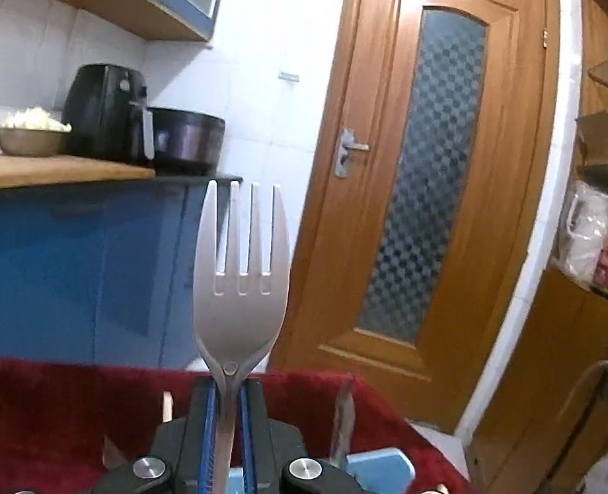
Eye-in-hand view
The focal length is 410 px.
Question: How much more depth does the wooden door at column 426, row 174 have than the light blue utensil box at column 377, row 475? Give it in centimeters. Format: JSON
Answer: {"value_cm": 118}

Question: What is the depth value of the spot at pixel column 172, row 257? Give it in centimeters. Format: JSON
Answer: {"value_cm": 119}

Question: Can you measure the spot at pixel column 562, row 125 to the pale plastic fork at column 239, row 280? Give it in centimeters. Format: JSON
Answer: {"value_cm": 166}

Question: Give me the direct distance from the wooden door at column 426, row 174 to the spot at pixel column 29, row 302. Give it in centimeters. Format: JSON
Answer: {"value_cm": 132}

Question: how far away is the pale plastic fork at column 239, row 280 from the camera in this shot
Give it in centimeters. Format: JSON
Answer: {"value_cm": 11}

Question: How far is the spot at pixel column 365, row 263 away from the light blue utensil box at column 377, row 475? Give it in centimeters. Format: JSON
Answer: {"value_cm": 127}

